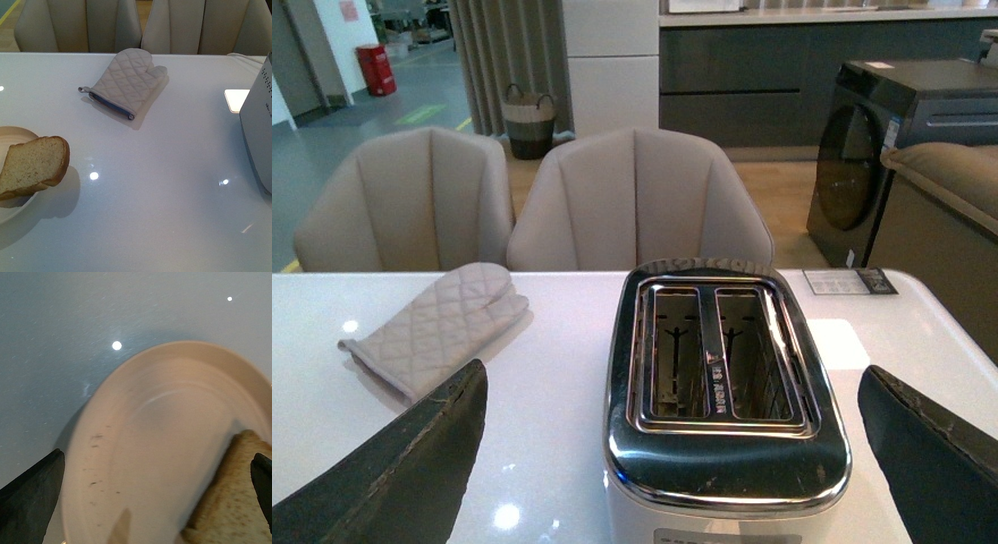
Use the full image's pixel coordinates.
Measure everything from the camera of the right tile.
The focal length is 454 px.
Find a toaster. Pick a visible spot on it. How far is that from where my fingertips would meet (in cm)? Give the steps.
Where the fingertips would meet: at (670, 378), depth ≈ 10.0 cm
Toaster: at (726, 455), depth ≈ 25.5 cm
Forward = object depth - fingertip depth = 25.5 - 10.0 = 15.5 cm
Right of the fingertips ≈ 4.4 cm
Down from the fingertips ≈ 7.8 cm
Distance = √(forward² + right² + down²) = √(15.5² + 4.4² + 7.8²) = 17.9 cm
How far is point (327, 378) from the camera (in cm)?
56.7
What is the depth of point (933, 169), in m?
1.331
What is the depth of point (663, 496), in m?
0.239
